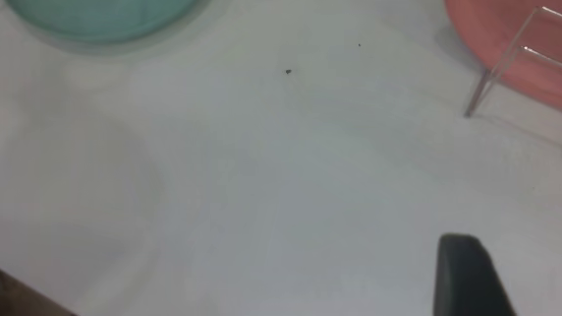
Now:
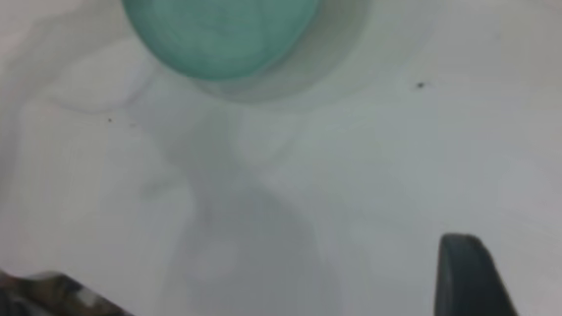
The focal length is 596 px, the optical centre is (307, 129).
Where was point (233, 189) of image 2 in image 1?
[93, 131]
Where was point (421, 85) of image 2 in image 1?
[288, 71]
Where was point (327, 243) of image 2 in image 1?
[181, 191]
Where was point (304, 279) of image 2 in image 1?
[153, 220]
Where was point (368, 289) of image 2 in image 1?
[214, 235]
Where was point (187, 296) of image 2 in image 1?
[25, 226]
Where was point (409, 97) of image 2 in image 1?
[277, 77]
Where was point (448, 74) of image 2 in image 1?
[313, 63]
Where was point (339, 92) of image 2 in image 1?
[214, 60]
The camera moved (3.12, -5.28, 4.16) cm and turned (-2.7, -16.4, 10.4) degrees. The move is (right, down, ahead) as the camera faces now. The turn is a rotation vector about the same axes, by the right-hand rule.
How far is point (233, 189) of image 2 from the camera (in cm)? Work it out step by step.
In image 1: (93, 131)
Lens distortion: small
Corrected for the turn = (93, 131) rotated by (2.7, 16.4, -10.4) degrees = (272, 125)
Shift in y = 125 - 189 = -64 px
Pixels from centre = 125 - 129 = -4 px
Depth = (focal length × move down - pixels from centre × move ahead) / shift = (596 × (-5.28) - (-4) × 4.16) / (-64) = (-3146.88 - (-16.64)) / (-64) = -3130.24 / (-64) = 48.9 cm
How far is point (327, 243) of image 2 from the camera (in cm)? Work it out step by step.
In image 1: (181, 191)
Lens distortion: small
Corrected for the turn = (181, 191) rotated by (2.7, 16.4, -10.4) degrees = (363, 168)
Shift in y = 168 - 243 = -75 px
Pixels from centre = 168 - 129 = 39 px
Depth = (focal length × move down - pixels from centre × move ahead) / shift = (596 × (-5.28) - 39 × 4.16) / (-75) = (-3146.88 - 162.24) / (-75) = -3309.12 / (-75) = 44.1 cm
